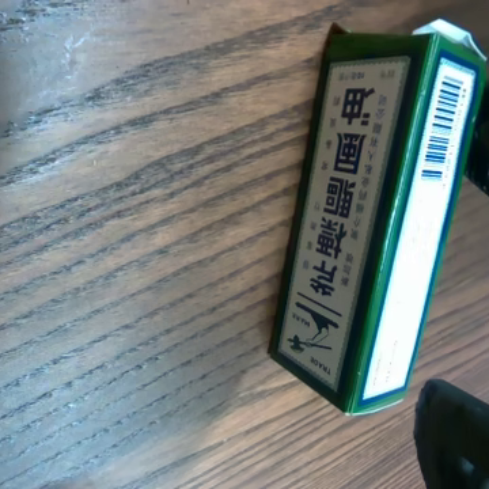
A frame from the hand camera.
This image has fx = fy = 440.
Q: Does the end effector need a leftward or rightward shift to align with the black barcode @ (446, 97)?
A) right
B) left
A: A
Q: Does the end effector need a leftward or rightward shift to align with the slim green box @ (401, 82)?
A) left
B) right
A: B
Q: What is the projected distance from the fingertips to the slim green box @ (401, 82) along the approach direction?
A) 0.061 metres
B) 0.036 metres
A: B
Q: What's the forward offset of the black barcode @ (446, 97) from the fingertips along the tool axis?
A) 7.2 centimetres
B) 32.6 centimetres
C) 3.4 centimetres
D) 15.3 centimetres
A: C
